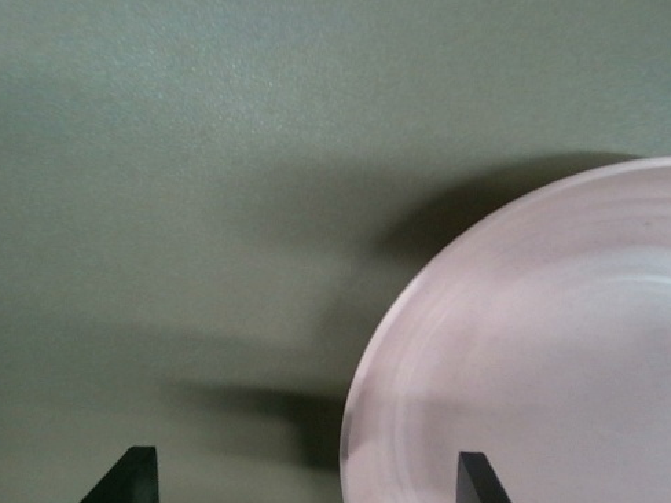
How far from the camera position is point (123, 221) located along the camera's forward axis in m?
0.190

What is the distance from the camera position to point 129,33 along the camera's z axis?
0.584 feet

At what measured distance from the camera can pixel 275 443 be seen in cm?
20.4

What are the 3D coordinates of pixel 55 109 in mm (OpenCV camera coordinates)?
(-95, -48, 184)

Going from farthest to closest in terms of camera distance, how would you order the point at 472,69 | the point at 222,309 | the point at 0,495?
the point at 0,495, the point at 222,309, the point at 472,69

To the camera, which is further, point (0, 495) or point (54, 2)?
point (0, 495)

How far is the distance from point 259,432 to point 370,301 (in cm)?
6.8

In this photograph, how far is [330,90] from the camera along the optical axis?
0.178m

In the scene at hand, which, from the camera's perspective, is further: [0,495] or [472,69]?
[0,495]

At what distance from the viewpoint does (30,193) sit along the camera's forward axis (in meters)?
0.190

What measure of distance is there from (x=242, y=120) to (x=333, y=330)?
0.262 feet

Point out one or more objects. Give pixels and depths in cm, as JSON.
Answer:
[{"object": "pink plate", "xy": [585, 385], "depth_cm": 19.0}]

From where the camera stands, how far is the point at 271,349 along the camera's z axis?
19.7cm

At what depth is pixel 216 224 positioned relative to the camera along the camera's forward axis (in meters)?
0.188

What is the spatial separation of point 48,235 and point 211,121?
7.3 cm

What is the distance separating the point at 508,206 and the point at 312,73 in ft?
0.249

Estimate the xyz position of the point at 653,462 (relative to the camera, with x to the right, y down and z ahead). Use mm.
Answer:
(121, 80, 195)

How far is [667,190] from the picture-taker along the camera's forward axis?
6.66 inches
